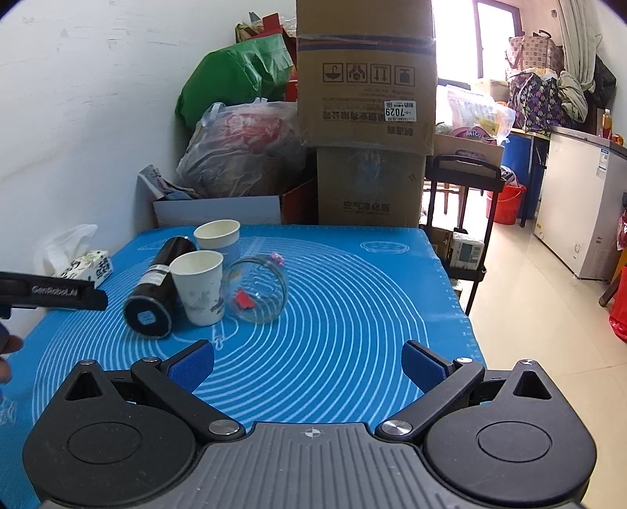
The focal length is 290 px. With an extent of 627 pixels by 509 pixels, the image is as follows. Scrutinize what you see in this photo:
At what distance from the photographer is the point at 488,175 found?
1.990 ft

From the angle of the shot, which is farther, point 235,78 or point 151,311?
point 235,78

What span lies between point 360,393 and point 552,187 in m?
2.182

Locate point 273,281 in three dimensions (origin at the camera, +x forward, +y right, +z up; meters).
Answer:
(0.364, -0.052, -0.008)

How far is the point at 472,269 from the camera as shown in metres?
0.724

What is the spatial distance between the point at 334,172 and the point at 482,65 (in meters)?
3.055

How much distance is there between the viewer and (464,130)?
608 millimetres

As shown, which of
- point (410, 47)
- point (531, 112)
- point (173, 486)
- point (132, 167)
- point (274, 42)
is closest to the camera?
point (173, 486)

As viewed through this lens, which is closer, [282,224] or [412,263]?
[412,263]

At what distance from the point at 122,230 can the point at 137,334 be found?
0.410 metres

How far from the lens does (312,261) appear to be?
19.98 inches

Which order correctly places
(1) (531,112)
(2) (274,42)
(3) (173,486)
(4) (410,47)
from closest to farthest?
(3) (173,486) < (4) (410,47) < (2) (274,42) < (1) (531,112)

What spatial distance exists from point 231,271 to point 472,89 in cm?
315.0

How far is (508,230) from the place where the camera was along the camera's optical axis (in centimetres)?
189.7

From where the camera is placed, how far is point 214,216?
0.674 meters

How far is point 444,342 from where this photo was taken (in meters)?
0.325

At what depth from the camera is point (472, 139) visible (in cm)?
60.2

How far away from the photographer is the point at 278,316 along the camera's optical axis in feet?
1.205

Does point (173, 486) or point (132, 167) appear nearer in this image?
point (173, 486)

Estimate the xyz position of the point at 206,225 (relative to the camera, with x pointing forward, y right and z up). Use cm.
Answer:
(44.7, -17.5, 8.0)

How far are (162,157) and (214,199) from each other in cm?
29.2

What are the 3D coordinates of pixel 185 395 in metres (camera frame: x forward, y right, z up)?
(0.069, -0.035, -0.033)

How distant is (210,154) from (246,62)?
0.296 metres
